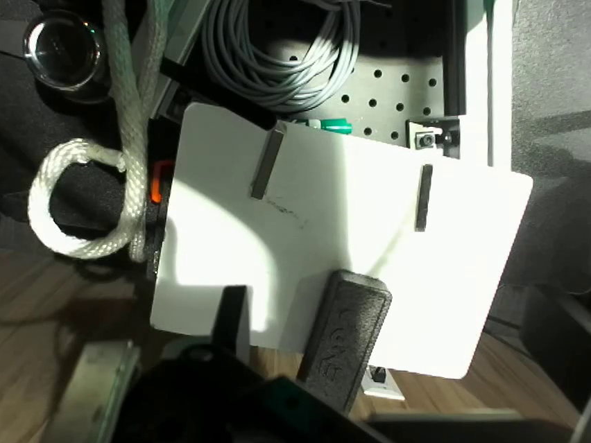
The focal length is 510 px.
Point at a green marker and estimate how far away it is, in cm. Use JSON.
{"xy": [335, 125], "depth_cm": 44.9}
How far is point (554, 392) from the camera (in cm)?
121.1
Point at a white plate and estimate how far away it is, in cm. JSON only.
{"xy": [478, 229], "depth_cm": 45.0}
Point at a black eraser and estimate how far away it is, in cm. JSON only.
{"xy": [349, 333], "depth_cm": 44.0}
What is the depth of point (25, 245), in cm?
138.5
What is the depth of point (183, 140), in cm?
40.8
